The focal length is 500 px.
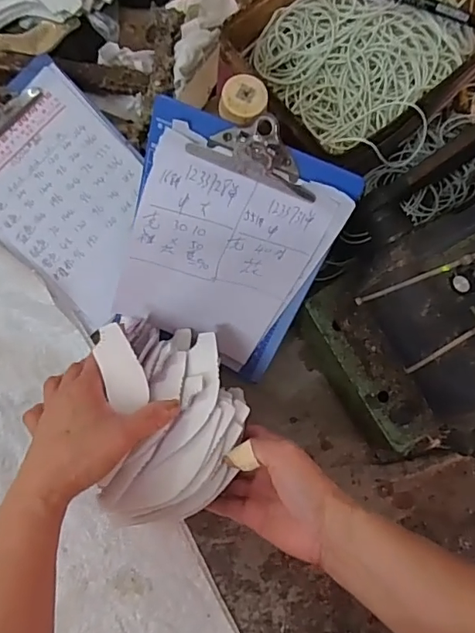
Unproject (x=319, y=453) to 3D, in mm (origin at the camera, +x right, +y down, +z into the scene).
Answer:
(77, 129, 466)

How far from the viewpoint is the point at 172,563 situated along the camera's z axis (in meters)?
0.439

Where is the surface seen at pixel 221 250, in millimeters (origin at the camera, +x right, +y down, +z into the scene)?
(-12, -49, 366)

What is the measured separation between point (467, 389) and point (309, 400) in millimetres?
166

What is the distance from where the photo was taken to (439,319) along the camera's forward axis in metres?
0.329

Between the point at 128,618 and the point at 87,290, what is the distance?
0.292 meters

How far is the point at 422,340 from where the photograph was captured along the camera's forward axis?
0.341 m

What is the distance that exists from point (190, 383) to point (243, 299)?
80mm

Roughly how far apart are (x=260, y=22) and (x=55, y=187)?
231 millimetres

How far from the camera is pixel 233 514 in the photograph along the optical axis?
0.411m

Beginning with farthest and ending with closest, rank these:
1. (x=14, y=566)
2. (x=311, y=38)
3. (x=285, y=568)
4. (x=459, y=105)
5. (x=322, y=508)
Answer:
(x=459, y=105), (x=285, y=568), (x=311, y=38), (x=322, y=508), (x=14, y=566)

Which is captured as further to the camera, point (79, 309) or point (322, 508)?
point (79, 309)

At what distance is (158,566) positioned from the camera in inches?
17.24

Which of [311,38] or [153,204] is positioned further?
[311,38]

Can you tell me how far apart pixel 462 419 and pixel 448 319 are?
7.5 cm

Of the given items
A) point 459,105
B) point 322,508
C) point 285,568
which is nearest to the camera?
point 322,508

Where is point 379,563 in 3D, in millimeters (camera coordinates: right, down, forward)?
(88, 154, 309)

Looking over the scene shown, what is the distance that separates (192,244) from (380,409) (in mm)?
202

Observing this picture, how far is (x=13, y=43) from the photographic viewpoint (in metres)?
0.483

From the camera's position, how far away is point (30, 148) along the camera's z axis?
0.461 m

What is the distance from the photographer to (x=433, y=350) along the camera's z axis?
1.101ft

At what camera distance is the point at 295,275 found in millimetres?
379

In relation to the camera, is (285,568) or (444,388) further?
(285,568)
